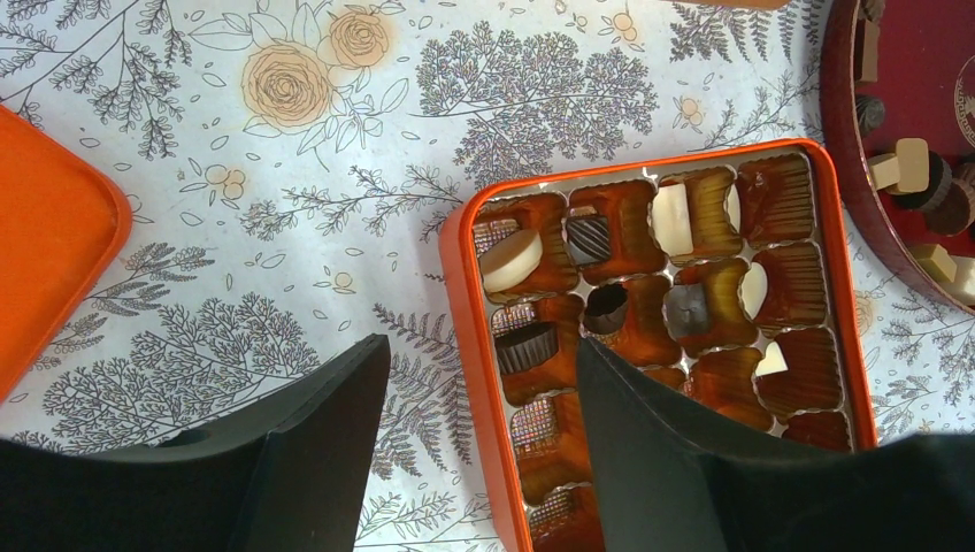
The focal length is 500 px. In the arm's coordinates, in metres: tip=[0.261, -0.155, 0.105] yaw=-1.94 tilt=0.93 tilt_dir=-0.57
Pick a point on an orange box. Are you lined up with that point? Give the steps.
Orange box: pixel (463, 299)
Where the gripper would land, going straight down: (433, 325)
Error right in the image ≈ 0.006 m
Error up in the image ≈ 0.012 m
Image right, in the arm's axes = (cos(yaw), sin(yaw)) = (cos(-1.94), sin(-1.94)) = (-0.361, -0.933)
Image up, in the arm's axes = (-sin(yaw), cos(yaw)) = (0.933, -0.361)
Move = error right × image right + error up × image up = 0.006 × (-0.361, -0.933) + 0.012 × (0.933, -0.361) = (0.009, -0.010) m
Goal = tip + move = (0.261, -0.155) + (0.009, -0.010) = (0.270, -0.165) m
Length of the move = √(0.009² + (-0.010)²) = 0.013 m
Lined up (within 0.02 m)? 0.013 < 0.02, so yes
